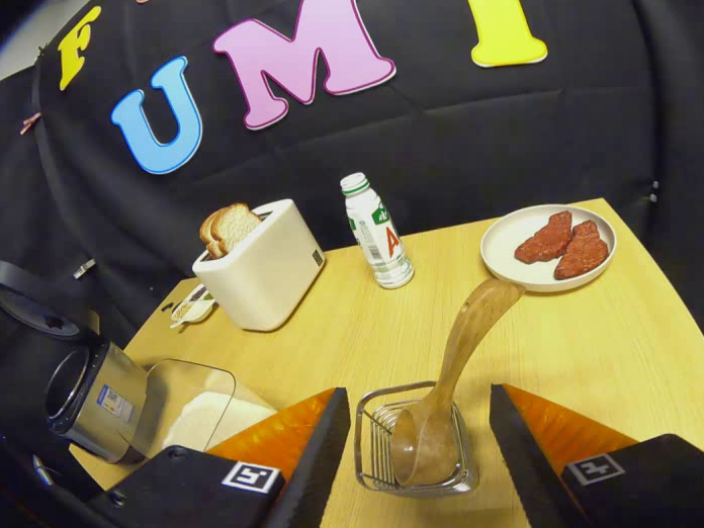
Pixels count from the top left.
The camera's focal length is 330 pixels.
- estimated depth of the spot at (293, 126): 64 cm
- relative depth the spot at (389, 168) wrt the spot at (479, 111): 12 cm
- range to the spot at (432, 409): 19 cm
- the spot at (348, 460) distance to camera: 27 cm
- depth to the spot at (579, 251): 36 cm
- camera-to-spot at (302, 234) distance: 61 cm
